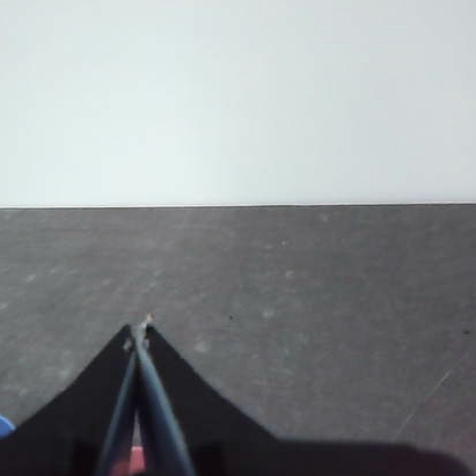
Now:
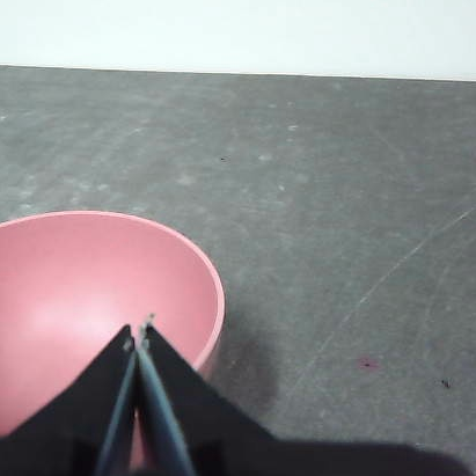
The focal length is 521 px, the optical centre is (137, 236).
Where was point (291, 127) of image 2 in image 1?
[287, 274]
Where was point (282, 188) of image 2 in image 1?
[286, 352]
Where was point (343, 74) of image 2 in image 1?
[328, 201]
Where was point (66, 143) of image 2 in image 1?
[92, 306]
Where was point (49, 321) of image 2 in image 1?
out of view
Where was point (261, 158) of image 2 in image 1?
[265, 314]
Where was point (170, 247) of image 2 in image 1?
out of view
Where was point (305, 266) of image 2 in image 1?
hidden
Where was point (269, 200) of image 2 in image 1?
[277, 369]
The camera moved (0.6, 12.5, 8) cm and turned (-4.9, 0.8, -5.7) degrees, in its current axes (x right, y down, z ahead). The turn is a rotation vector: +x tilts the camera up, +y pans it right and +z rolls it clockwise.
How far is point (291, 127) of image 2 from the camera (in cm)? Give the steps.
Match in image 1: (287, 274)
Lens distortion: small
Corrected for the turn = (287, 274) rotated by (4.9, -0.8, 5.7) degrees = (276, 244)
Shift in y = 244 − 127 = 117 px
Pixels from centre = 244 − 236 = 8 px
Depth = (focal length × move down − pixels from centre × move ahead) ÷ shift = (521 × 12.5 − 8 × 8) ÷ 117 = (6512.5 − 64) ÷ 117 = 6448.5 ÷ 117 = 55.1 cm
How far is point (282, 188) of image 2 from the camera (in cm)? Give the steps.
Match in image 1: (286, 352)
Lens distortion: small
Corrected for the turn = (286, 352) rotated by (4.9, -0.8, 5.7) degrees = (266, 319)
Shift in y = 319 − 188 = 131 px
Pixels from centre = 319 − 236 = 83 px
Depth = (focal length × move down − pixels from centre × move ahead) ÷ shift = (521 × 12.5 − 83 × 8) ÷ 131 = (6512.5 − 664) ÷ 131 = 5848.5 ÷ 131 = 44.6 cm
